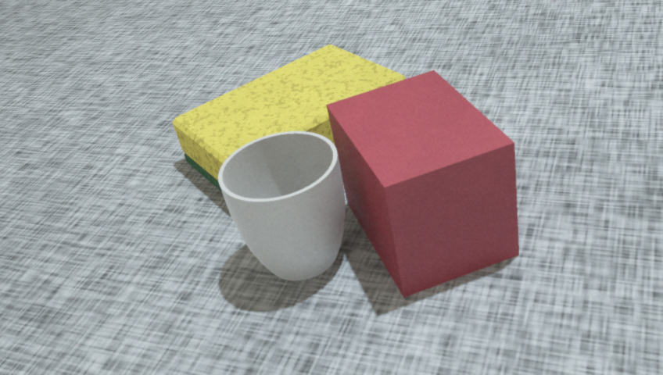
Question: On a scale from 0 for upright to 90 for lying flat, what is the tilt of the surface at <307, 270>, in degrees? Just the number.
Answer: 22

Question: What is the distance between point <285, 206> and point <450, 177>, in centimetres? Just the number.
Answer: 5.8

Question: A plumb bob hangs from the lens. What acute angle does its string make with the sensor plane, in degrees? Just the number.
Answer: 35

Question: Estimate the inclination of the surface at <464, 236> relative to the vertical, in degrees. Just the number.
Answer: 0

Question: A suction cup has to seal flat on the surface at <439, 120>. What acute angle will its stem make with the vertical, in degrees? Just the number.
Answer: 0

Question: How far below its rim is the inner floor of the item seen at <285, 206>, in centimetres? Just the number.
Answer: 4.4

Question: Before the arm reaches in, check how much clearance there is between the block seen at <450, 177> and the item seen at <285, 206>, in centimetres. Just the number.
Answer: 0.5

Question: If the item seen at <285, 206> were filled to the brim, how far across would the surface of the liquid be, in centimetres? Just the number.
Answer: 4.3

